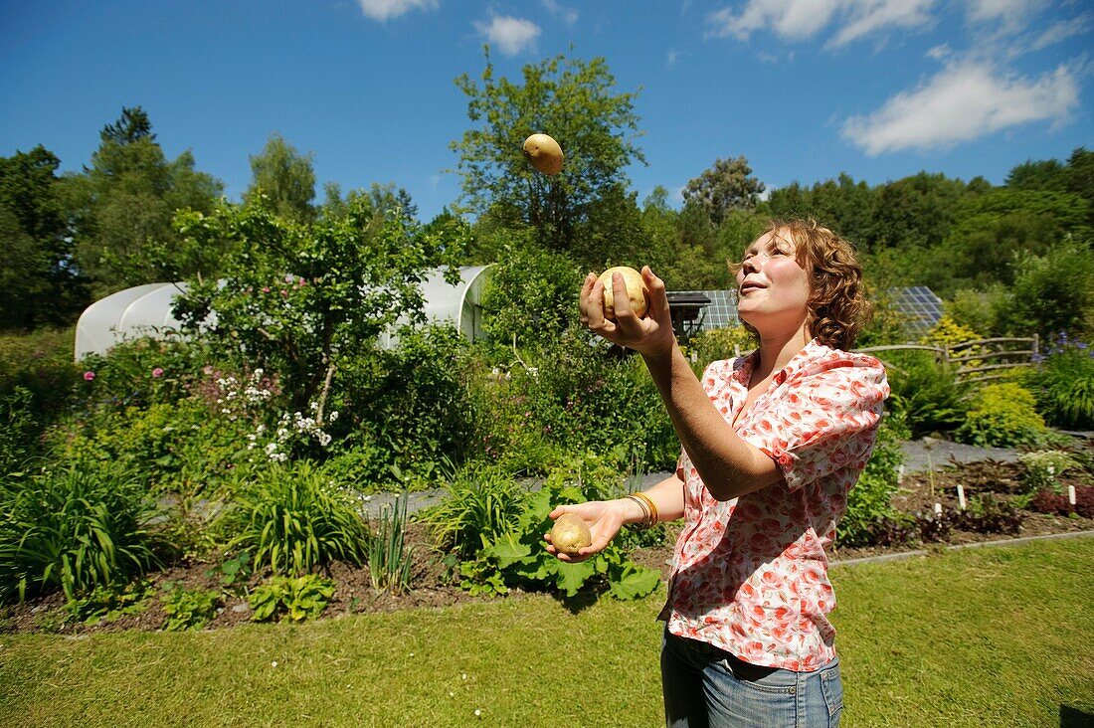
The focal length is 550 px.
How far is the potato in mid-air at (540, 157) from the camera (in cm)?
183.3
